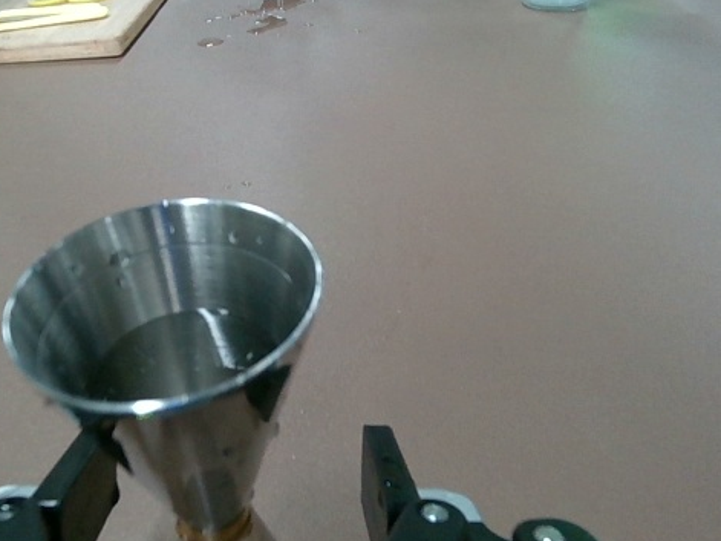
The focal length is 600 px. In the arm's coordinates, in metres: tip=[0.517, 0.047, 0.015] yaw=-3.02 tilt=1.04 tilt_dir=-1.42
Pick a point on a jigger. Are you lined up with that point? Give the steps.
Jigger: at (166, 310)
Spot straight below the gripper: (239, 448)
Error right in the picture ≈ -0.006 m
Error up in the picture ≈ -0.014 m (as if seen from straight overhead; perspective puts the point's pixel above the landing spot)
Picture right, in the arm's axes = (cos(yaw), sin(yaw)) = (cos(-3.02), sin(-3.02)) = (-0.993, -0.121)
Picture up, in the arm's axes = (-sin(yaw), cos(yaw)) = (0.121, -0.993)
Move = error right × picture right + error up × picture up = -0.006 × (-0.993, -0.121) + (-0.014) × (0.121, -0.993) = (0.004, 0.015) m
Goal = tip + move = (0.517, 0.047) + (0.004, 0.015) = (0.521, 0.062) m
Length of the move = √(0.004² + 0.015²) = 0.016 m
Lined up (within 0.02 m)? 0.016 < 0.02, so yes
